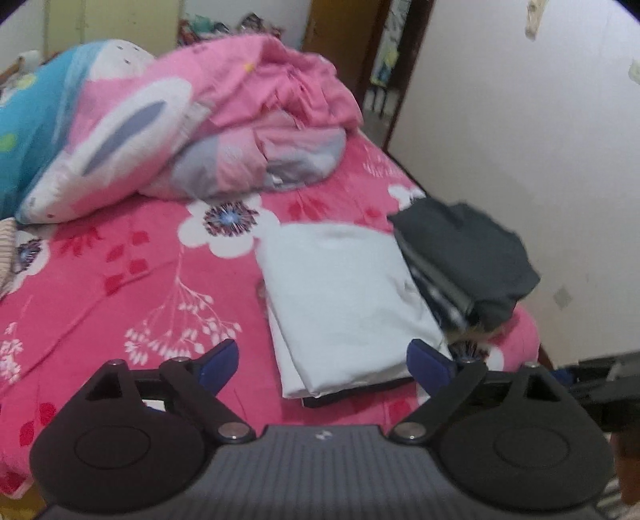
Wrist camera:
* **the wooden door at <340, 28> camera depth (mm):** 1729
* **the surface at <508, 242> to the wooden door at <340, 28> dist (mm):** 2190
* **proximity winner the surface at <280, 406> vs the surface at <247, 324>:** surface at <280, 406>
* **camera depth of the surface at <199, 151> (mm):** 630
* **the surface at <402, 119> distance from lens (mm):** 1841
* **depth reading for the surface at <546, 362> (mm):** 1170
* **the surface at <247, 324> distance from the surface at <280, 406> (mm):** 158
* **the surface at <508, 242> depth from viewpoint (mm):** 535
